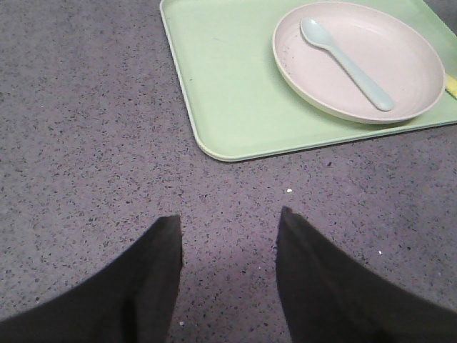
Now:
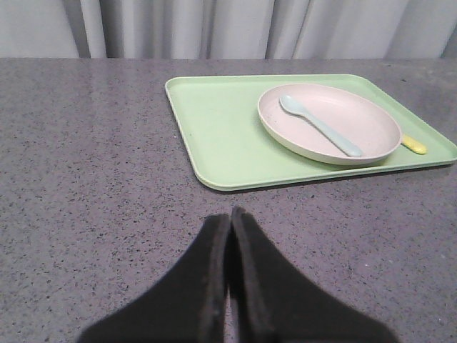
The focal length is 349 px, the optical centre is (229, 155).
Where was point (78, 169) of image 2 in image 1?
[61, 132]
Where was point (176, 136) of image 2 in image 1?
[173, 81]
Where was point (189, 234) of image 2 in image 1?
[188, 217]
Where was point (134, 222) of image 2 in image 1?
[127, 203]
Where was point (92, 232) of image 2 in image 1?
[80, 217]
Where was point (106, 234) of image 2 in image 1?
[95, 219]
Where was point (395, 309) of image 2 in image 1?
hidden
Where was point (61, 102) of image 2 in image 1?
[35, 33]
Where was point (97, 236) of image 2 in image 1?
[86, 222]
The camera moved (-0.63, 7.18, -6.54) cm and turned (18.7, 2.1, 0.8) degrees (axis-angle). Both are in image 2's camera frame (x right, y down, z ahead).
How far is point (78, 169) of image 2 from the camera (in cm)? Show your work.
Match in image 1: (61, 132)
Lens distortion: small
Without the rotation = (61, 132) rotated by (-18.7, -2.1, -0.8) degrees = (39, 251)
Shift in y = 251 - 169 = 82 px
Pixels from centre = 251 - 155 = 96 px
Depth = (focal length * move down - pixels from centre * move ahead) / shift = (349 * 7.18 - 96 * (-6.54)) / 82 = (2505.82 - (-627.84)) / 82 = 3133.66 / 82 = 38.2 cm
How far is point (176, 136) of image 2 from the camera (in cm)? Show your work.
Match in image 1: (173, 81)
Lens distortion: small
Without the rotation = (173, 81) rotated by (-18.7, -2.1, -0.8) degrees = (160, 197)
Shift in y = 197 - 136 = 61 px
Pixels from centre = 197 - 155 = 42 px
Depth = (focal length * move down - pixels from centre * move ahead) / shift = (349 * 7.18 - 42 * (-6.54)) / 61 = (2505.82 - (-274.68)) / 61 = 2780.5 / 61 = 45.6 cm
